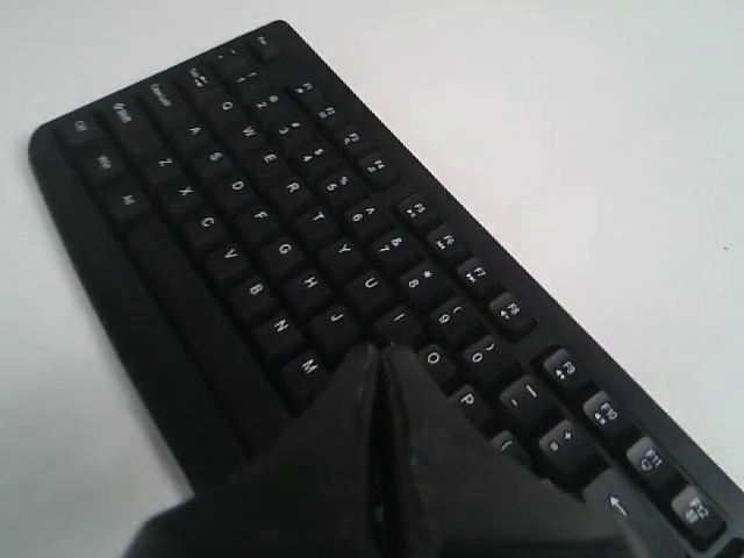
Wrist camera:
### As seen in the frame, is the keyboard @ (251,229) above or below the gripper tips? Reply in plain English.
The keyboard @ (251,229) appears above the gripper tips in the frame.

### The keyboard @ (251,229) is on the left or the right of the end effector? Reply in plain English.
In this image, the keyboard @ (251,229) sits on the gripper's left.

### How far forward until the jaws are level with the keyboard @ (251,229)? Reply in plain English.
The approach depth from the fingertips to the keyboard @ (251,229) is about 11.9 centimeters.

